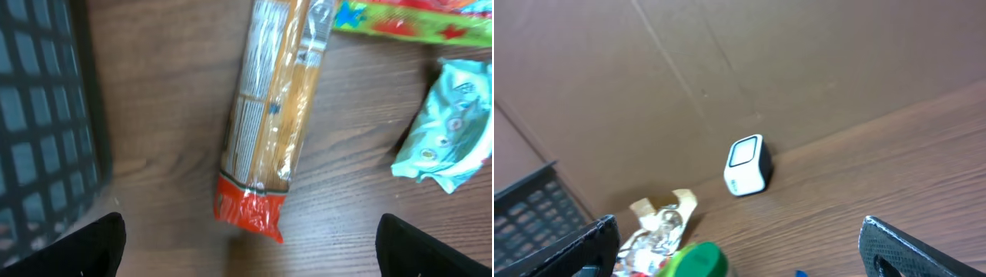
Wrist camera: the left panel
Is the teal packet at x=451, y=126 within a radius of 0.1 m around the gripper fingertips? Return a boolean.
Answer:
false
